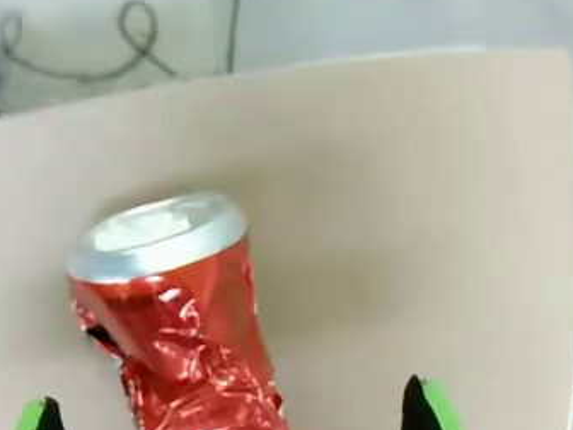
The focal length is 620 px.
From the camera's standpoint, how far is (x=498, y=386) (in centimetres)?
22.6

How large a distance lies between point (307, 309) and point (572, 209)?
108mm

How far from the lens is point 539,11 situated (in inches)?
44.81

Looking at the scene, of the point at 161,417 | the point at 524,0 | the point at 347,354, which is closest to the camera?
the point at 161,417

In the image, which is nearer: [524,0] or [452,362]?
[452,362]

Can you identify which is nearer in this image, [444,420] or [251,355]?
[444,420]

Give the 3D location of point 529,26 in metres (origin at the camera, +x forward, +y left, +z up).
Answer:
(1.140, -0.489, 0.377)

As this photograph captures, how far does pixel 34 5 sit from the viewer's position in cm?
94.6

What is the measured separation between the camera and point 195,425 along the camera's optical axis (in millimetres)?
158

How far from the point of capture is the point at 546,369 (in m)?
0.231

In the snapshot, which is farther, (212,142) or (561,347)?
(561,347)

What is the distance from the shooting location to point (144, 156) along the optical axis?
181mm

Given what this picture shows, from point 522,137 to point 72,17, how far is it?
36.40 inches

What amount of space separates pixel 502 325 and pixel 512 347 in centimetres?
1.1

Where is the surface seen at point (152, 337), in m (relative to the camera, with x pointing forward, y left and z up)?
(0.150, 0.033, -0.030)

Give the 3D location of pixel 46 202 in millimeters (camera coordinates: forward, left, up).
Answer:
(176, 71, 5)

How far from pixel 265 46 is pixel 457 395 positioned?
899mm

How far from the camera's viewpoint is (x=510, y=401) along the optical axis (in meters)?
0.230

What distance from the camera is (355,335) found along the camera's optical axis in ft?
0.679

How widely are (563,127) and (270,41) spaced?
882 mm

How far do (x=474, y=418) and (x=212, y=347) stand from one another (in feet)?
0.416

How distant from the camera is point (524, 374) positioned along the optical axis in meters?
0.228

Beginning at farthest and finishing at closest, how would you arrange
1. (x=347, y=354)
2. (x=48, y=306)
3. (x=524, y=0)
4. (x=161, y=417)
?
(x=524, y=0)
(x=347, y=354)
(x=48, y=306)
(x=161, y=417)
